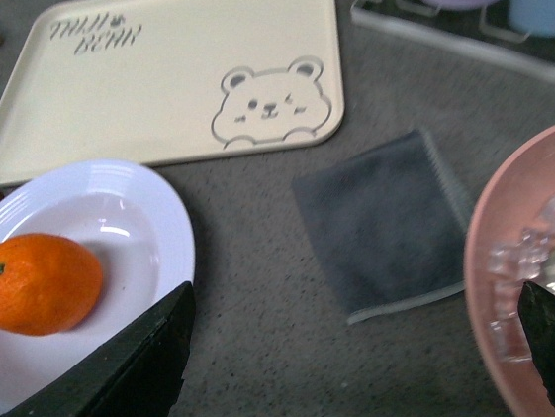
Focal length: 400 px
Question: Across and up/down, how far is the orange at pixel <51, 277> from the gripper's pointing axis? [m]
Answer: Move the gripper 0.186 m left and 0.104 m down.

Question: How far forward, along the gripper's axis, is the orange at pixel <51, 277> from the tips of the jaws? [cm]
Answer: 12.5 cm ahead.

